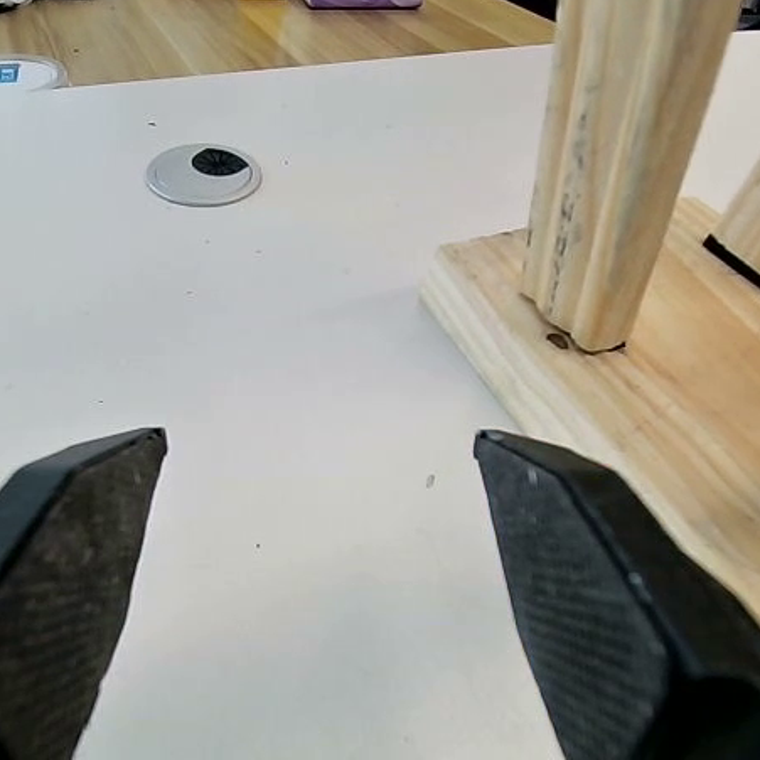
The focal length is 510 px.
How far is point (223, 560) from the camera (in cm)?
14.4
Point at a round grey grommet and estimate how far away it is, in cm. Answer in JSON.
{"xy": [187, 174], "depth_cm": 26.8}
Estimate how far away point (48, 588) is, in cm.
6.0
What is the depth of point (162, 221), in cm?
24.4
